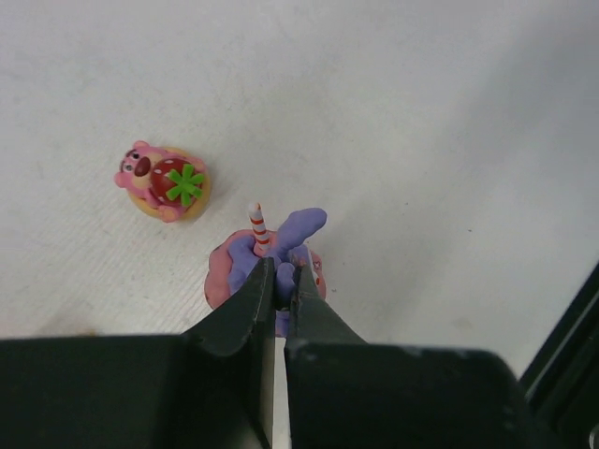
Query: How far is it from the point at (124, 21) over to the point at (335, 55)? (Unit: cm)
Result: Around 17.4 centimetres.
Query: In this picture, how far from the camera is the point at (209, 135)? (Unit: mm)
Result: That's 284 millimetres.
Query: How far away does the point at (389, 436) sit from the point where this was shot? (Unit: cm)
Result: Roughly 2.9 centimetres.
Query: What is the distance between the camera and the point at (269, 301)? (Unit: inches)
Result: Looks like 4.0 inches.
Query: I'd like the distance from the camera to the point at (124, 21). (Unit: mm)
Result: Maybe 295 millimetres.
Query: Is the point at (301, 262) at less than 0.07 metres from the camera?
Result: no
